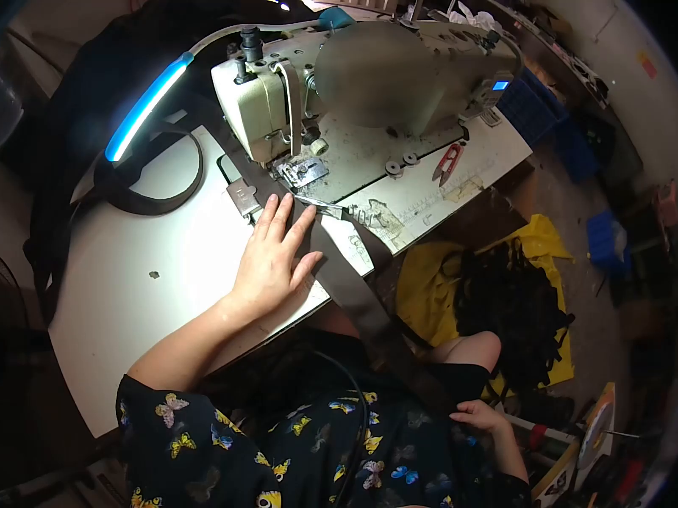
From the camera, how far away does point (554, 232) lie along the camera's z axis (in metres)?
1.352

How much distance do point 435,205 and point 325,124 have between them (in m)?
0.240

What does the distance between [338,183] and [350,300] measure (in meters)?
0.185

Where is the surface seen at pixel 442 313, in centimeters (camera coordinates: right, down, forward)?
(47.9, 26.7, 111.8)

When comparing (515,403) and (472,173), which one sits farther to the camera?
(515,403)

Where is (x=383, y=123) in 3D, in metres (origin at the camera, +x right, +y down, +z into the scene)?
(0.084, -0.241, 0.436)

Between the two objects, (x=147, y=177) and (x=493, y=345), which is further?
(x=493, y=345)

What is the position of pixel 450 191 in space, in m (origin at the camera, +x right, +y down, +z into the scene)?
(0.202, -0.115, 0.437)

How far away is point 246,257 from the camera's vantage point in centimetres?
33.4

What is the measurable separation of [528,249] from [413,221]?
1.345 m

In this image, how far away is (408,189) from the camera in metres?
0.423

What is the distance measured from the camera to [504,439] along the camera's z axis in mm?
355

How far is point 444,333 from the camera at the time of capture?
107.9cm

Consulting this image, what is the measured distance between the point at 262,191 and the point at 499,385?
4.647 feet

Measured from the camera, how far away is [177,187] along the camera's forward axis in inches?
15.88

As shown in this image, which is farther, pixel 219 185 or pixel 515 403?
pixel 515 403

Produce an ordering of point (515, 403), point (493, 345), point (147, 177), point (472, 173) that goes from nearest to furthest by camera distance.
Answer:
1. point (147, 177)
2. point (472, 173)
3. point (493, 345)
4. point (515, 403)

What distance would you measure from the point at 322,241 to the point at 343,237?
0.032 m

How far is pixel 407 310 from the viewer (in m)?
1.116

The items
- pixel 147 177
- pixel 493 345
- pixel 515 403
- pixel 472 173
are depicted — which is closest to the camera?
pixel 147 177

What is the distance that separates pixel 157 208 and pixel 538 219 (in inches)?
73.65

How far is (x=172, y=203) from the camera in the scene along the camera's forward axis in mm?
333

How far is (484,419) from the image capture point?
41.4cm
